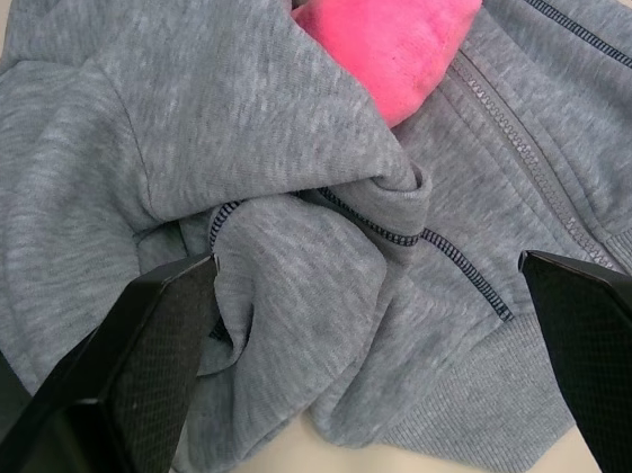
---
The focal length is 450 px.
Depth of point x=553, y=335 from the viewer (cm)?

approx. 8.9 centimeters

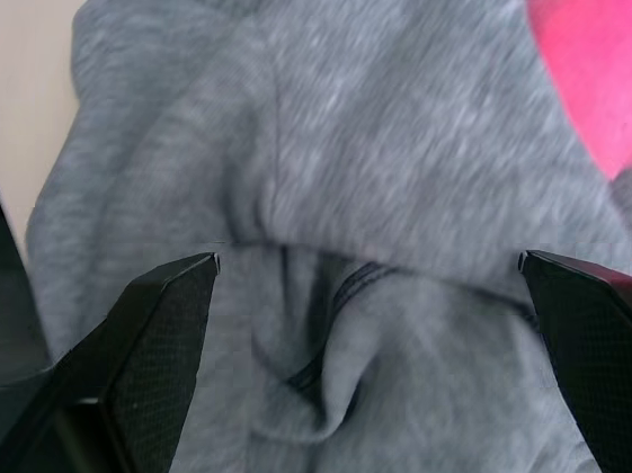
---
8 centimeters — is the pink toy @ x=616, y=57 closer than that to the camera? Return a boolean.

false

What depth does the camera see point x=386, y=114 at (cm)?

approx. 10.7 centimeters

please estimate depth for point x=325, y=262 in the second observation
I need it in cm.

approx. 11.9 centimeters

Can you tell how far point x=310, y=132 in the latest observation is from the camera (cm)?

approx. 11.2 centimeters

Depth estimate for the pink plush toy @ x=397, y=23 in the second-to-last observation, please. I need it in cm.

approx. 16.1 centimeters

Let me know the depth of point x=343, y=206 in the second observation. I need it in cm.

approx. 10.7 centimeters

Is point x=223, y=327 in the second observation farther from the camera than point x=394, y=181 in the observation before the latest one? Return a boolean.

false

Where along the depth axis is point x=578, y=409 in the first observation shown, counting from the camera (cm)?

approx. 8.0 centimeters

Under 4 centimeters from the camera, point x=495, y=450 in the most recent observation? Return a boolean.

false

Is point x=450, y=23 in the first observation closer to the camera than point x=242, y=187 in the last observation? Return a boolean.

false

